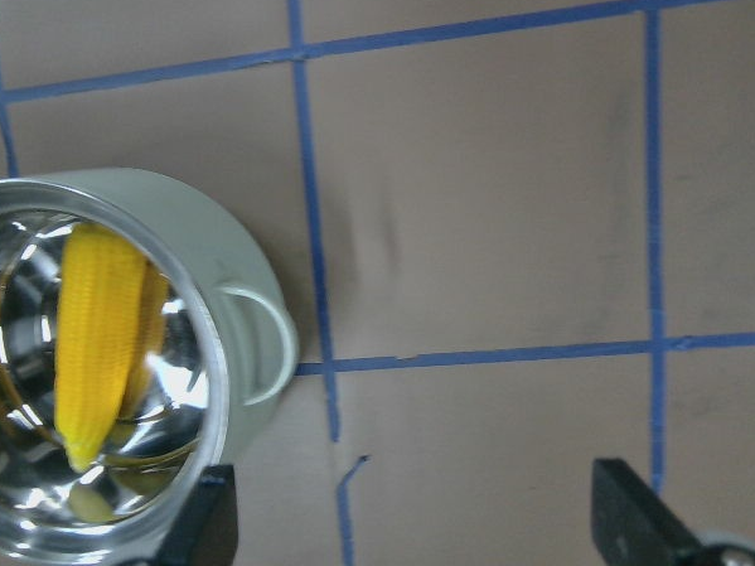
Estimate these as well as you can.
Operator: How far to go forward till I'm level with the yellow corn at pixel 102,266? Reply in plain English.
Robot: The axial distance from the jaws to the yellow corn at pixel 102,266 is 213 mm.
Operator: How far should you strafe to line up with the yellow corn at pixel 102,266? Reply in plain English.
Robot: Centering the tool tip on the yellow corn at pixel 102,266 calls for a sideways translation of 181 mm to the left.
Operator: Robot, how far up or down in your own frame do you need to shift to line up with the yellow corn at pixel 102,266? Reply in plain English.
Robot: The end-effector-frame vertical offset from the gripper line to the yellow corn at pixel 102,266 comes out to 35 mm up.
